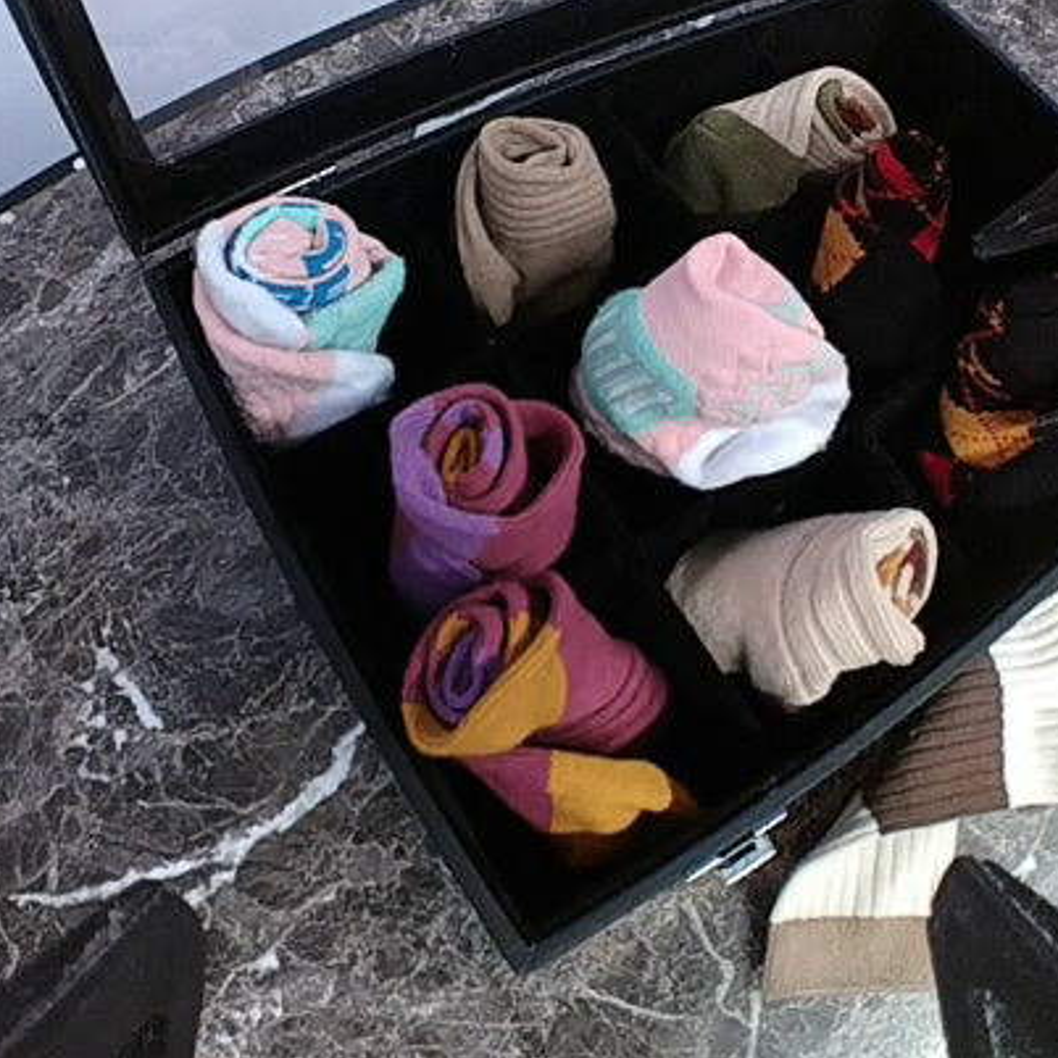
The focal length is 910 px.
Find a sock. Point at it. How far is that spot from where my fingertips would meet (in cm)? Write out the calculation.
Where the fingertips would meet: at (570, 934), depth ≈ 9.2 cm
Sock: at (532, 196), depth ≈ 28.0 cm
Ahead = object depth - fingertip depth = 28.0 - 9.2 = 18.8 cm
Right of the fingertips ≈ -0.8 cm
Down from the fingertips ≈ -13.7 cm
Total distance = √(ahead² + right² + down²) = √(18.8² + (-0.8)² + (-13.7)²) = 23.3 cm
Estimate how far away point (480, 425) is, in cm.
24.0
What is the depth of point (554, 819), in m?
0.228
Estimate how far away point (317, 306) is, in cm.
25.1
